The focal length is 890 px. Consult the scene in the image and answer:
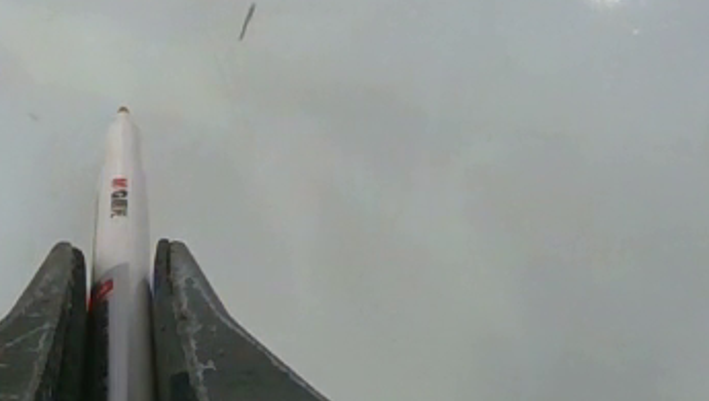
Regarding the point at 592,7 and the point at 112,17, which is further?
the point at 112,17

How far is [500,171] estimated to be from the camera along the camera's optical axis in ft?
0.843

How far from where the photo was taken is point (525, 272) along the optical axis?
0.266m

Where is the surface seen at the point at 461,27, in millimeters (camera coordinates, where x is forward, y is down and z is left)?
(246, -46, -27)

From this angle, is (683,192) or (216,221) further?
(216,221)

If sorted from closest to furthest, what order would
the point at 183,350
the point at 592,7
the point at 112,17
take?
the point at 183,350
the point at 592,7
the point at 112,17

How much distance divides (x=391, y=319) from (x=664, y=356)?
73 mm

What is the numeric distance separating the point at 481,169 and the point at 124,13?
11.3cm

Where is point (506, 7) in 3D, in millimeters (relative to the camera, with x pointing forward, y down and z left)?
(242, -51, -38)

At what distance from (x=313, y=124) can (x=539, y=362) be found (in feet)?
0.307

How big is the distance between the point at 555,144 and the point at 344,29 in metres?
0.064

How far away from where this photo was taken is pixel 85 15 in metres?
0.260

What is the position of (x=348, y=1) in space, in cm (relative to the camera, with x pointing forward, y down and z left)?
(24.8, -5.5, 0.2)

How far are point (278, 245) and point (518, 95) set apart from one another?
8.2 cm

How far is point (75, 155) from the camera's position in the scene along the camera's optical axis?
0.278m

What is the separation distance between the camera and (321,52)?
0.832 feet

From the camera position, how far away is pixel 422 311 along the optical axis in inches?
10.83

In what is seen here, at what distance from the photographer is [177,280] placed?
122 mm

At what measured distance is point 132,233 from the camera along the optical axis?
15.1 cm

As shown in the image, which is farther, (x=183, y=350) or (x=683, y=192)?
(x=683, y=192)

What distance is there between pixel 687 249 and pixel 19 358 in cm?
20.5

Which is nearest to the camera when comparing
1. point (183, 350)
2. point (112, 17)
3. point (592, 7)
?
point (183, 350)

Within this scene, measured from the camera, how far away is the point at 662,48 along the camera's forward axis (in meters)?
0.240
